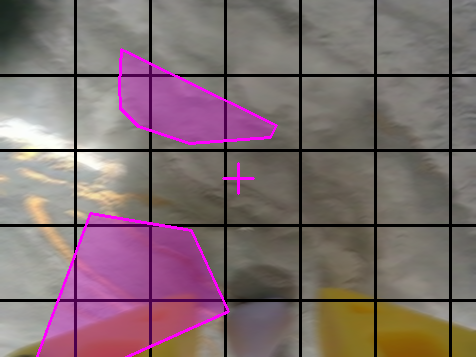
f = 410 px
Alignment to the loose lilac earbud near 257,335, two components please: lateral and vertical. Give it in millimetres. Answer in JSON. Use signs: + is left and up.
{"left_mm": 0, "up_mm": -3}
